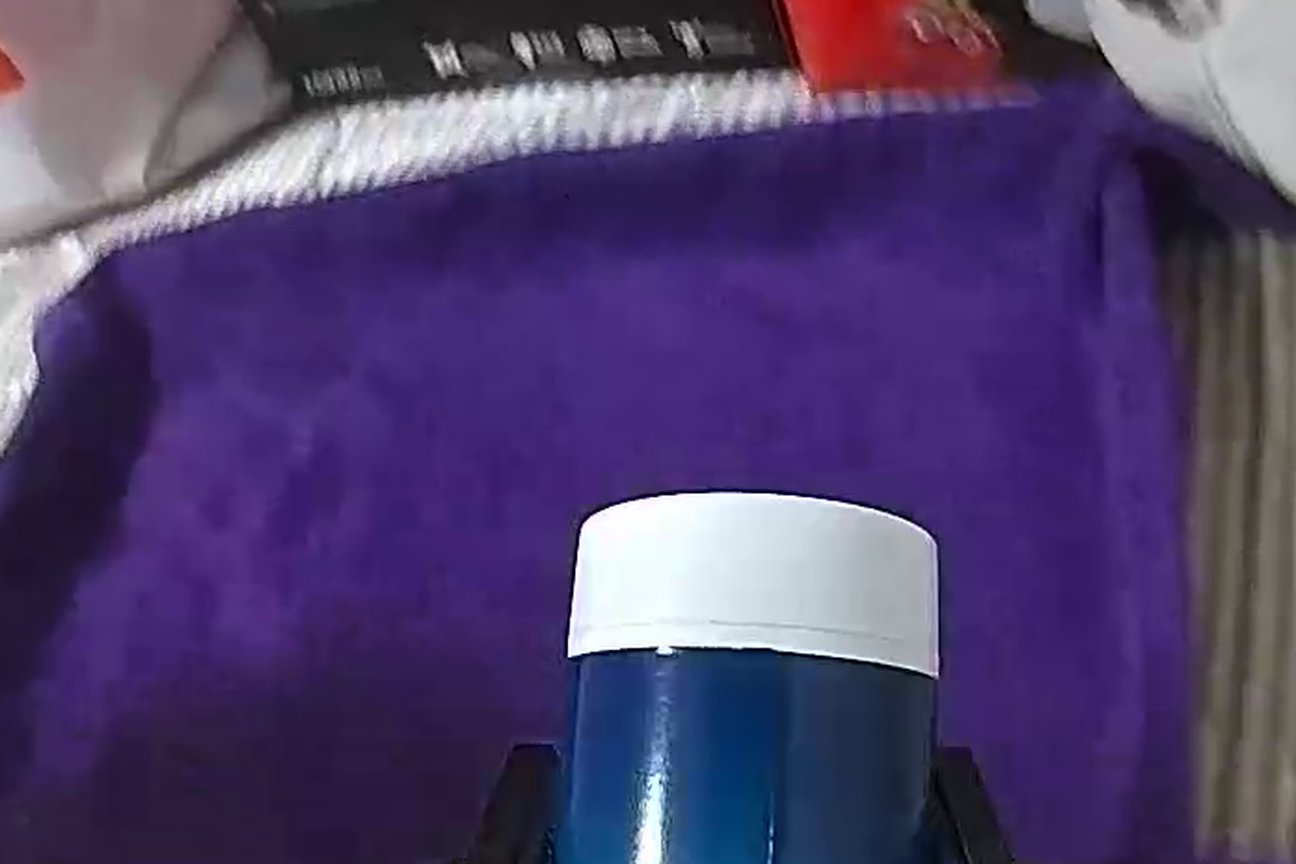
approx. length of the white cap seen at (805, 576) (meters): 0.03
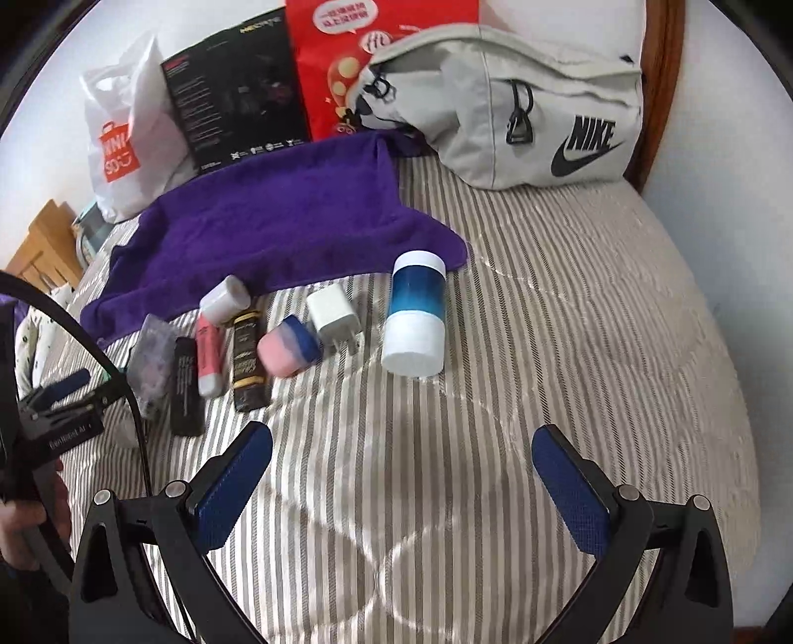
approx. length of the white charger (meters): 0.04
